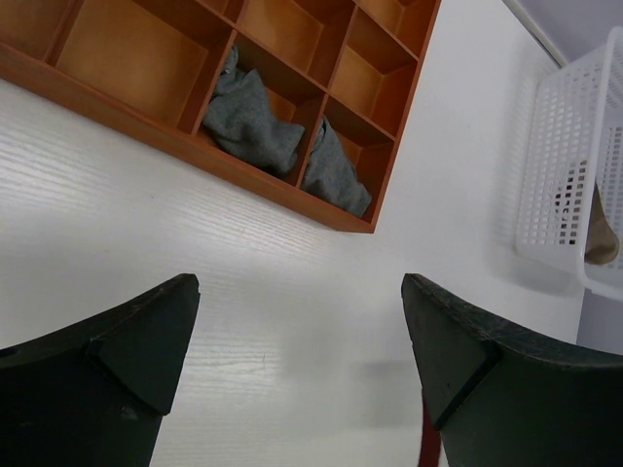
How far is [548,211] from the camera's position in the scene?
52.9 cm

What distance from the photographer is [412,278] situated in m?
0.14

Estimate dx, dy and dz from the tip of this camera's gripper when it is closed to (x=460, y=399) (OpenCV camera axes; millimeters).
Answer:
(42, 23, -56)

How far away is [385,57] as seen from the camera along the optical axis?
1.207 feet

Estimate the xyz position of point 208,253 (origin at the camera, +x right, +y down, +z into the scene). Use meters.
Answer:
(-0.083, 0.011, 0.301)

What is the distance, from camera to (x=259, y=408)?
336 millimetres

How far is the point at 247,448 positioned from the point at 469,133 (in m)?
0.44

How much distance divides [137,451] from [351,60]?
36.3cm

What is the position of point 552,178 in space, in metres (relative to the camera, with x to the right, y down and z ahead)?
(0.336, -0.085, 0.532)

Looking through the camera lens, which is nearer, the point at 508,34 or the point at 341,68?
the point at 341,68

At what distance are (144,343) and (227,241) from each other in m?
0.21

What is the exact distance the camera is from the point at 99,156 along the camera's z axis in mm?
254

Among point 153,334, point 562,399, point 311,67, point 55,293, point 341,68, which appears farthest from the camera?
point 341,68

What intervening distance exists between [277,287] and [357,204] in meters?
0.10

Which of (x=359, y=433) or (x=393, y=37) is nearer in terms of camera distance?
(x=393, y=37)

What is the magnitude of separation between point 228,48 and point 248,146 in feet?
0.22

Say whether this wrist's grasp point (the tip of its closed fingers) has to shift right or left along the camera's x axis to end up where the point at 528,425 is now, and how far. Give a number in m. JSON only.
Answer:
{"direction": "right", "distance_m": 0.043}

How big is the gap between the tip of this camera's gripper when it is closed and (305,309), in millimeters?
214

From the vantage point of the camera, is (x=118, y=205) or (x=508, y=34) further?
(x=508, y=34)

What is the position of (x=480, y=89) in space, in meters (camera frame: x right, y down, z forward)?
(0.220, -0.199, 0.500)

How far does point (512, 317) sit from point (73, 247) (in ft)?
1.91

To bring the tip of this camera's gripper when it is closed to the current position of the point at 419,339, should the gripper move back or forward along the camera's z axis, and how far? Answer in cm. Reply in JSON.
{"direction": "back", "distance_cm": 2.0}

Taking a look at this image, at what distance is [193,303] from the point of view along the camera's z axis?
0.14 m

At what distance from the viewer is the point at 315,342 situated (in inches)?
14.46

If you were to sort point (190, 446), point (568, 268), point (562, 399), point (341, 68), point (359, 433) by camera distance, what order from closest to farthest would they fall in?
point (562, 399) < point (190, 446) < point (341, 68) < point (359, 433) < point (568, 268)

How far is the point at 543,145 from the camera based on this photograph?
558 millimetres

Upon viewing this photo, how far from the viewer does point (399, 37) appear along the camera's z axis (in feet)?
1.29
